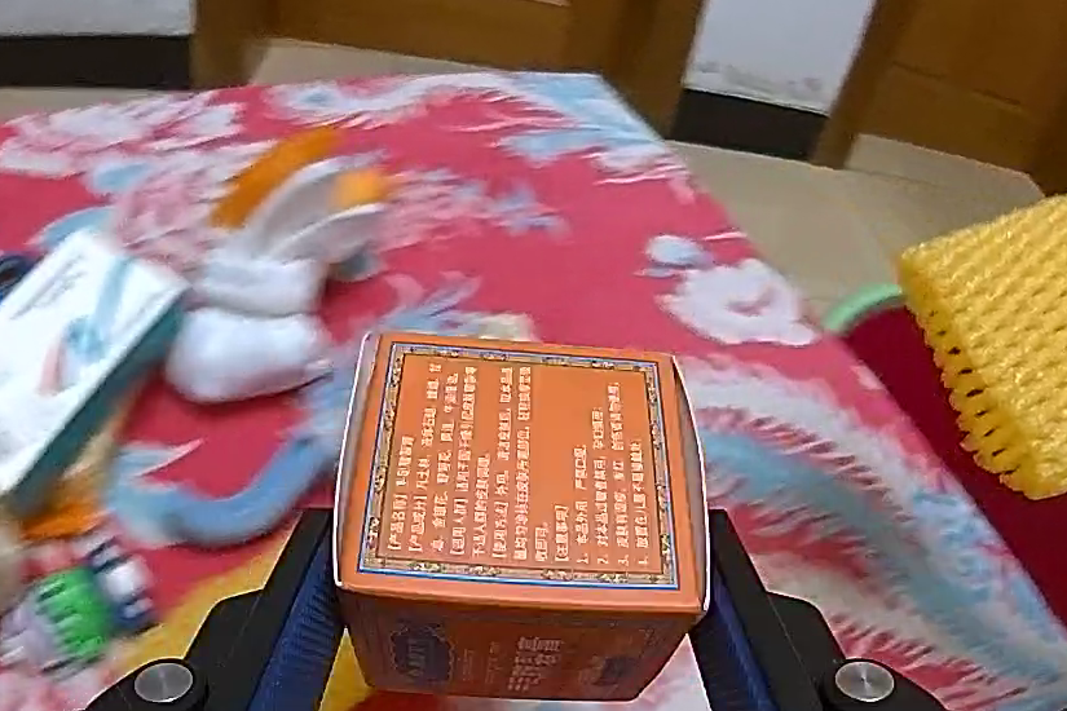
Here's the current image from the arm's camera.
**Question:** In comparison with the small orange cardboard box @ (523,472), is the white-and-blue carton @ (51,375) positioned left or right in the photo? Answer in JSON.
**Answer:** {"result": "left"}

**Question:** The white-and-blue carton @ (51,375) is where the small orange cardboard box @ (523,472) needs to go. Does it have to move closer to the camera or farther from the camera? Answer in JSON.
**Answer:** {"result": "farther"}

**Question:** Ignoring horizontal offset, is the small orange cardboard box @ (523,472) down or up from the white plush toy @ (270,297) in the frame? Answer in JSON.
**Answer:** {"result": "down"}

**Question:** How do I get the white plush toy @ (270,297) to the location of the white-and-blue carton @ (51,375)? Answer in camera directions: left/right, up/down, forward/back. In centimeters, please. Roughly is fine. Count right and up and forward as positive. Answer in JSON.
**Answer:** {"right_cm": -6, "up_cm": -2, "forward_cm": -4}

**Question:** Is the small orange cardboard box @ (523,472) too big across to fit between gripper fingers set to 11 cm? Answer in JSON.
**Answer:** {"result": false}

